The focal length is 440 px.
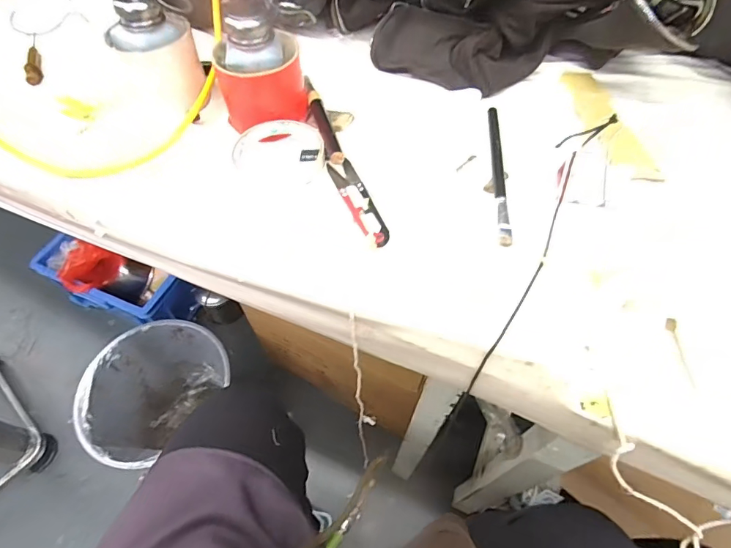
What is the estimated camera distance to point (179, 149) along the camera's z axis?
0.420 meters

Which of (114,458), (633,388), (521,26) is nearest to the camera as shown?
(633,388)

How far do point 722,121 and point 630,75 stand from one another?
10.3cm

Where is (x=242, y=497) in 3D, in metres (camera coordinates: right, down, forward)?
(-0.111, 0.202, 0.396)

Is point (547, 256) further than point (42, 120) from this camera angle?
No

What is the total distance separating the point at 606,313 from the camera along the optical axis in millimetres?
283

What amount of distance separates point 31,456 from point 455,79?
1152mm

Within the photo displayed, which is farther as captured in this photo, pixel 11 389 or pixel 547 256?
pixel 11 389

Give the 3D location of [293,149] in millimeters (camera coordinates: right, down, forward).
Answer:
(-70, -120, 424)

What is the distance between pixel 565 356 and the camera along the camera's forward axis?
27.9 centimetres

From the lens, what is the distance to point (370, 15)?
0.526 m

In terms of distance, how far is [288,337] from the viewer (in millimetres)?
885

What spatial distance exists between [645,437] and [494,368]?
0.098 metres

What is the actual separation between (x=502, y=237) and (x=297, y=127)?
8.88 inches

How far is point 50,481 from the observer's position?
1.064 meters

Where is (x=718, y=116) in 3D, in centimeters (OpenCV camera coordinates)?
(35.9, -16.1, 44.6)

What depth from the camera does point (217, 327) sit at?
3.996 feet

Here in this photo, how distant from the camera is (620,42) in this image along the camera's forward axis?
0.417 meters

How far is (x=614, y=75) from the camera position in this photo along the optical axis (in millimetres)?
483

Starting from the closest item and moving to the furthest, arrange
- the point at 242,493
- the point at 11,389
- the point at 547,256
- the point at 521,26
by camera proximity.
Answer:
1. the point at 547,256
2. the point at 242,493
3. the point at 521,26
4. the point at 11,389

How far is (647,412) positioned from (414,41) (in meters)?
0.400

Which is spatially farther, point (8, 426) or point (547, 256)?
point (8, 426)

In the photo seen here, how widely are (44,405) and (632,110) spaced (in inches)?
54.98
